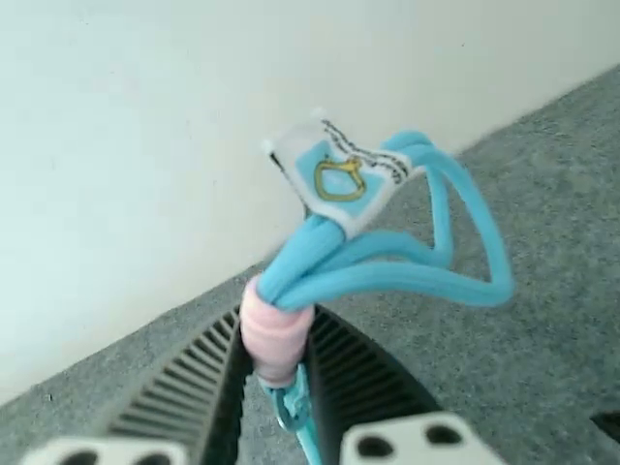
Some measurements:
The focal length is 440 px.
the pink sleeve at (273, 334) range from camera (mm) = 102
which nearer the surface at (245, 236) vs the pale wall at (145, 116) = pale wall at (145, 116)
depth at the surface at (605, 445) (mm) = 295
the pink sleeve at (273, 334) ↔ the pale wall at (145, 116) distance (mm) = 303
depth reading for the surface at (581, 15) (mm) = 432
